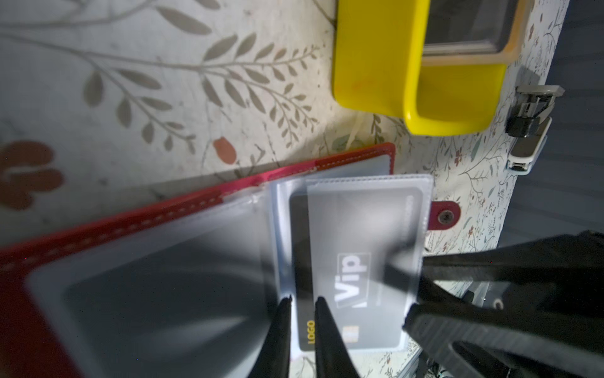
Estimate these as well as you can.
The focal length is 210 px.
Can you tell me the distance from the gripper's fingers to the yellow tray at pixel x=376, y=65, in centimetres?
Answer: It measures 9.6 cm.
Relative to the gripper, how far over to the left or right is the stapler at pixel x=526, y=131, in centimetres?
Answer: I'd say 30.0 cm right.
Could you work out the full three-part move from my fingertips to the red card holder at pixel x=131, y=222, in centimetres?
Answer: 4.7 cm left, 5.4 cm up and 1.4 cm back in the gripper frame.
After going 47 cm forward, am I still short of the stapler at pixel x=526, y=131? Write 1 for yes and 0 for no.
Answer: 0
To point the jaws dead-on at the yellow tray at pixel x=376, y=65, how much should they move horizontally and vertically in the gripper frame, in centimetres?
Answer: In gripper coordinates, pointing the fingers straight at the yellow tray at pixel x=376, y=65 calls for a shift of 2.5 cm right and 9.1 cm up.
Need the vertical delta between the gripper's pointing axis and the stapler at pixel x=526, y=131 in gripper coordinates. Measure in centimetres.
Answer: The stapler at pixel x=526, y=131 is 2.6 cm up.
